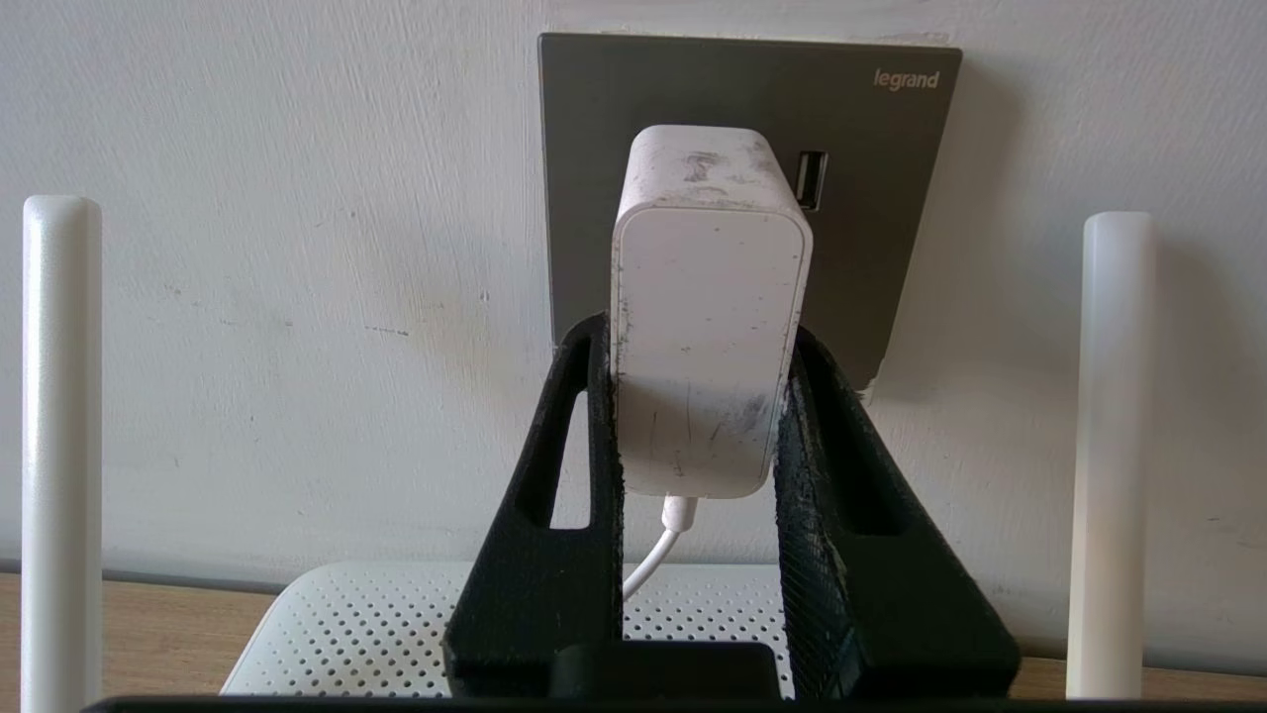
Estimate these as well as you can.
Input: Which side of the frame, left or right, would you cut away to lose the white adapter while keeping the router? Return JSON.
Output: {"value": "right"}
Input: If the dark grey wall socket swapped spots with whatever lies at the centre of the frame, would the centre item head right or left? Return JSON.
Output: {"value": "right"}
Input: Judging sizes from this photo as if everything were the same distance away, would you underestimate or overestimate the size of the dark grey wall socket relative to the white adapter? Return JSON.
Output: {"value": "underestimate"}
Input: From the point of view of a person staring straight into this camera, is the dark grey wall socket toward their right or left? Return JSON.
Output: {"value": "left"}
Input: Viewing this photo on a small screen that starts at the top and scrolls down, which of the router or the dark grey wall socket comes into view last? Return JSON.
Output: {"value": "the router"}
Input: Suppose we store range-from-camera for the dark grey wall socket and the white adapter. Which gets the minimum of the two ranges, the dark grey wall socket or the white adapter? Return JSON.
Output: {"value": "the white adapter"}
